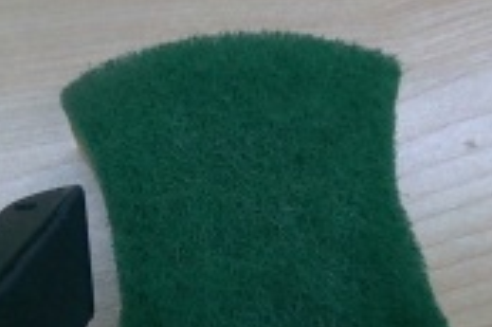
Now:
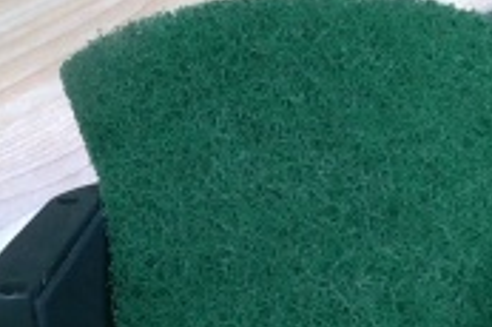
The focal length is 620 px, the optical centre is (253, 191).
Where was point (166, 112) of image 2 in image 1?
moved
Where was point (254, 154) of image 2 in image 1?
moved
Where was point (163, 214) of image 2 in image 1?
moved
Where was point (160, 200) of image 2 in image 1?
moved
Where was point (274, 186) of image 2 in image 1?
moved
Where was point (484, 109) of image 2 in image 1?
moved
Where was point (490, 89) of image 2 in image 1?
moved
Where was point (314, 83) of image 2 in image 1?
moved
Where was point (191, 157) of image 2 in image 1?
moved
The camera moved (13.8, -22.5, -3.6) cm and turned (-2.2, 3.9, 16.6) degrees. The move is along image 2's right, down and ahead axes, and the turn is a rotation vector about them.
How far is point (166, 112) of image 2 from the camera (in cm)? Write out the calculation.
In image 1: it moved, so can't triangulate
Depth ≈ 7.7 cm
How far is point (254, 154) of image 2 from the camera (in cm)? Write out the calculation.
In image 1: it moved, so can't triangulate
Depth ≈ 7.5 cm
